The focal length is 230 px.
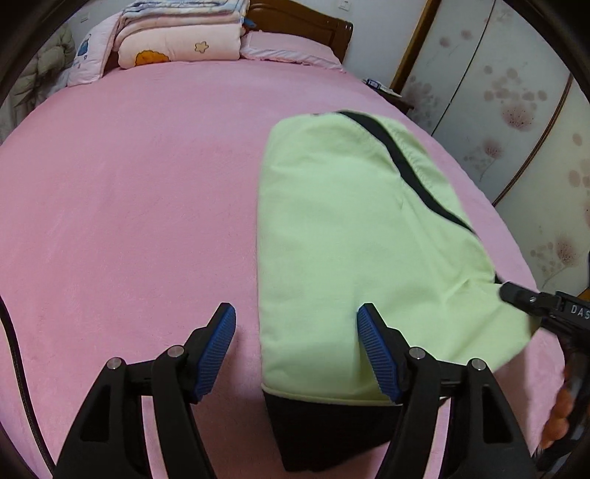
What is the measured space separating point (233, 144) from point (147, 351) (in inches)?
11.80

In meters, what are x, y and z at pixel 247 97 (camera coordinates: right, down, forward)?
(-0.115, -0.388, 0.474)

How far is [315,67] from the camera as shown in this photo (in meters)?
0.965

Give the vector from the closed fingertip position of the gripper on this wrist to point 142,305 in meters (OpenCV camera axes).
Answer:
(-0.121, 0.010, 0.019)

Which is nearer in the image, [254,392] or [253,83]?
[254,392]

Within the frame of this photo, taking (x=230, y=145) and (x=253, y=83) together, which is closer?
(x=230, y=145)

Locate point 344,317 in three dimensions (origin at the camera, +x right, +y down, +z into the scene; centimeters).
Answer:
(3.2, 4.2, 13.4)

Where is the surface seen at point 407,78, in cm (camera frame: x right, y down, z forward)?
(98.0, -146.7, 133.5)

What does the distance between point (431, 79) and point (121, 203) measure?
1989 mm

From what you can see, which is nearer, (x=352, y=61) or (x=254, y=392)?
(x=254, y=392)

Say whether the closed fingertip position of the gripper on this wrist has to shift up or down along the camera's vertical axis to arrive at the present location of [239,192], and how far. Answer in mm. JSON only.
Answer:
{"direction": "up", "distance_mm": 101}

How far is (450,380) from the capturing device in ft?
0.198

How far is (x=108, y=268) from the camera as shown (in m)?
0.153

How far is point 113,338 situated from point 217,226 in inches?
5.80

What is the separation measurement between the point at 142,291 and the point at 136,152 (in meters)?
0.245

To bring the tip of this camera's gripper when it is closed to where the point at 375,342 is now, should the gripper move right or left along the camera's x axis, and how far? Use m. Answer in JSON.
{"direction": "right", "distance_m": 0.038}

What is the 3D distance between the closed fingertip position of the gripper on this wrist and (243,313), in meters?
0.059

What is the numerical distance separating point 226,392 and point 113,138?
1.463 feet

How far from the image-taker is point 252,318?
0.171 metres

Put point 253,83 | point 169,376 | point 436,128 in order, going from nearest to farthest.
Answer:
1. point 169,376
2. point 253,83
3. point 436,128

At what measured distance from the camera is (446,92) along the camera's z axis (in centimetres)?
102.1

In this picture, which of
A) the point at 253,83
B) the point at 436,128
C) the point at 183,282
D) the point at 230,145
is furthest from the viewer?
the point at 436,128

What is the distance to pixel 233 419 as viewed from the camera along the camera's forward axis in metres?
0.118

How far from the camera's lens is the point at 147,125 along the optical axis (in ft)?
1.055

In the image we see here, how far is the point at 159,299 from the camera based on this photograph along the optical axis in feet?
0.519

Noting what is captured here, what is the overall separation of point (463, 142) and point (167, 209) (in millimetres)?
1600

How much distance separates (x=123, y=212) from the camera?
0.629 feet
